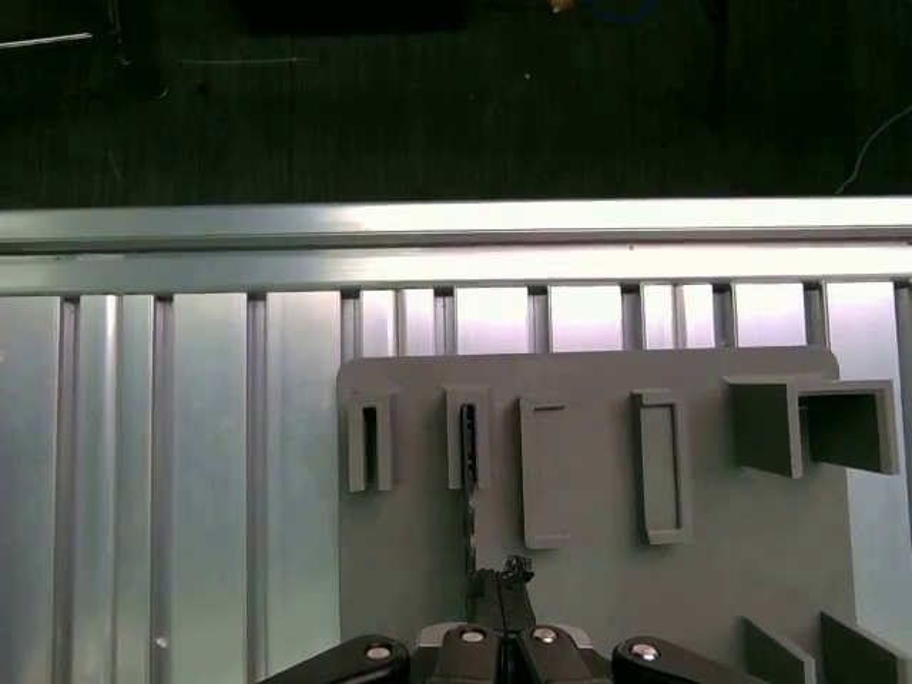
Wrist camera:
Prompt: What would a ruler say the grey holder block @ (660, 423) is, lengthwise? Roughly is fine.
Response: ~6 centimeters

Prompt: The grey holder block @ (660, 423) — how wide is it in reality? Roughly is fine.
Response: ~2 centimeters

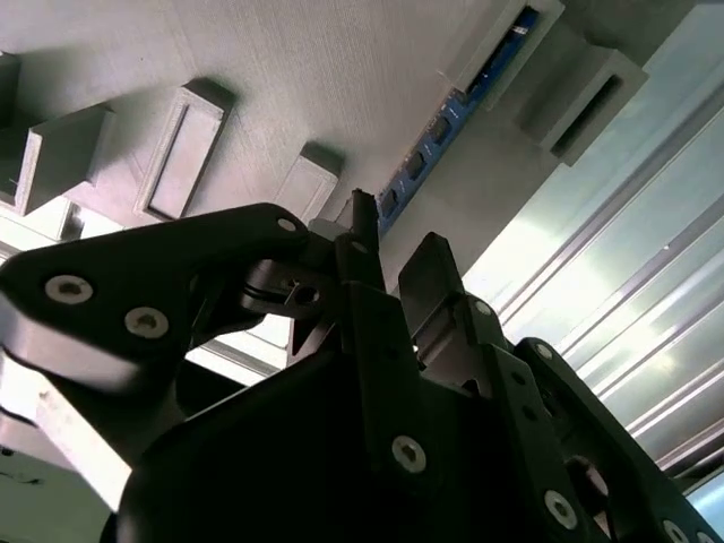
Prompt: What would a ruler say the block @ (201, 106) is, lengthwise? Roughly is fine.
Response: ~6 centimeters

